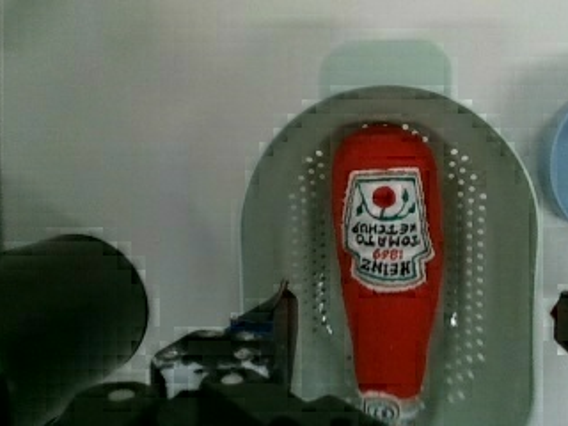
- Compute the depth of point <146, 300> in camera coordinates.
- around 36.9 cm
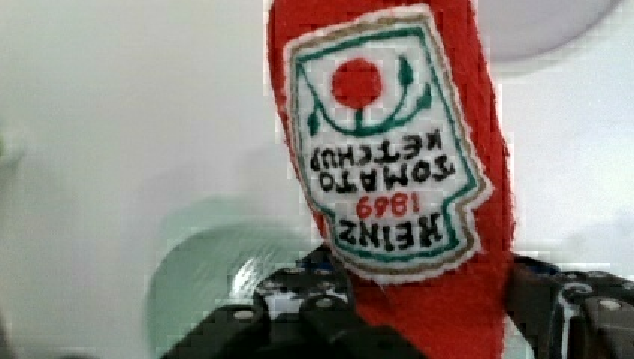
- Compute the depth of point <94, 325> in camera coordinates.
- around 39.3 cm
